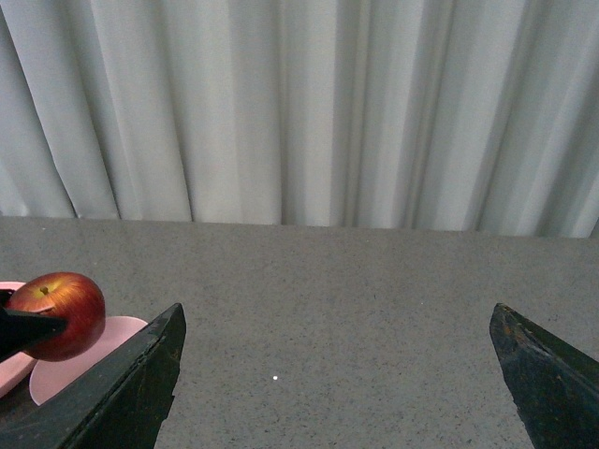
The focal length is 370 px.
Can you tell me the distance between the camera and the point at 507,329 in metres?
0.09

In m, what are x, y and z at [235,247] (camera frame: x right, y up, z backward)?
(-0.111, -0.032, -0.642)

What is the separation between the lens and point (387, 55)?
0.58 m

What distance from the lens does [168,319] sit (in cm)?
8.9

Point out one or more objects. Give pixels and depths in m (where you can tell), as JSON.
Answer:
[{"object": "bowl", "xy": [80, 367]}, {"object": "apple", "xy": [61, 313], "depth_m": 0.289}, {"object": "pale curtain", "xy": [299, 112], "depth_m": 0.625}]

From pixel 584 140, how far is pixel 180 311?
2.505 ft

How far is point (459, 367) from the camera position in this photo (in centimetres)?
42.9

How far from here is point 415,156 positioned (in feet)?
2.20

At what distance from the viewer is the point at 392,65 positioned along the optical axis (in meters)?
0.58

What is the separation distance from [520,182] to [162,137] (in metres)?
0.64

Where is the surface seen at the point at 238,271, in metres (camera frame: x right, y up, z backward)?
(-0.096, -0.067, -0.582)

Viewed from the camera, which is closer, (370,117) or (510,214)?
(370,117)

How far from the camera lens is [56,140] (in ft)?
2.02

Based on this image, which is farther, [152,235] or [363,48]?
[152,235]

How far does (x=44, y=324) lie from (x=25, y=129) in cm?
49.9

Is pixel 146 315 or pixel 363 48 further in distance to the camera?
pixel 363 48

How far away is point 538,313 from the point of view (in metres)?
0.51

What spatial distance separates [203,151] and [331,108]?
233 mm
